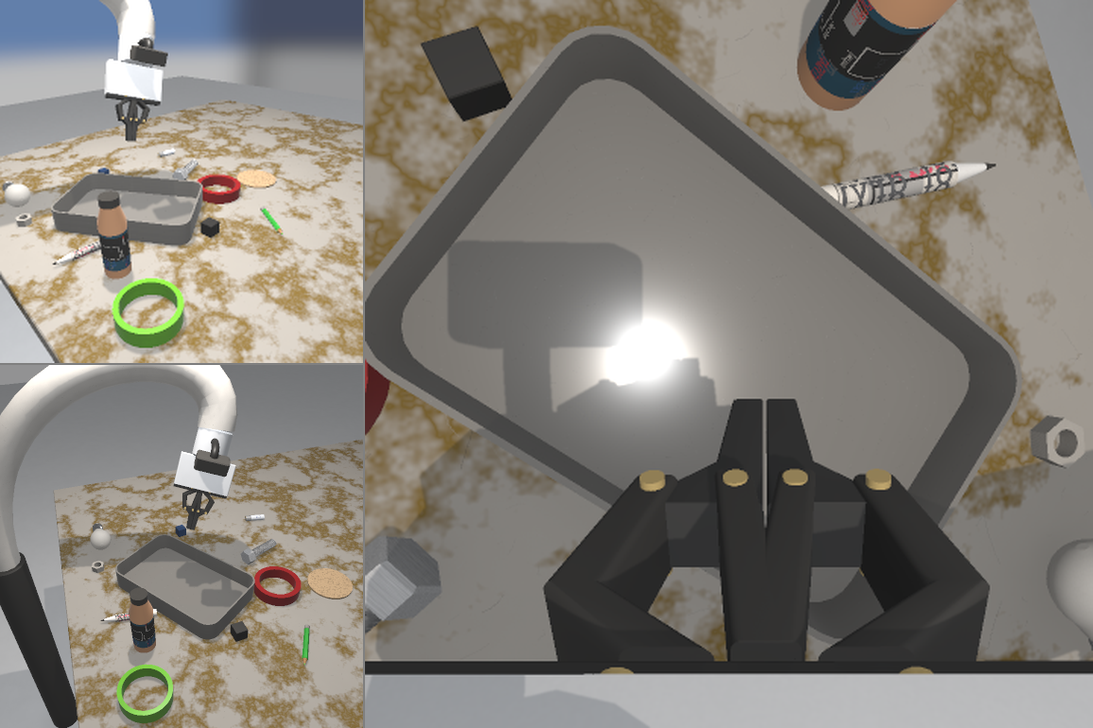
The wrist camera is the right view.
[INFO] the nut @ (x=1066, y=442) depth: 12.7 inches
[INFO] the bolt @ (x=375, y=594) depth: 9.1 inches
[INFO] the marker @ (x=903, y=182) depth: 11.4 inches
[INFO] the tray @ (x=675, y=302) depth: 11.0 inches
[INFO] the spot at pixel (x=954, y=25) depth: 12.1 inches
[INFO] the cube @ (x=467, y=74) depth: 9.4 inches
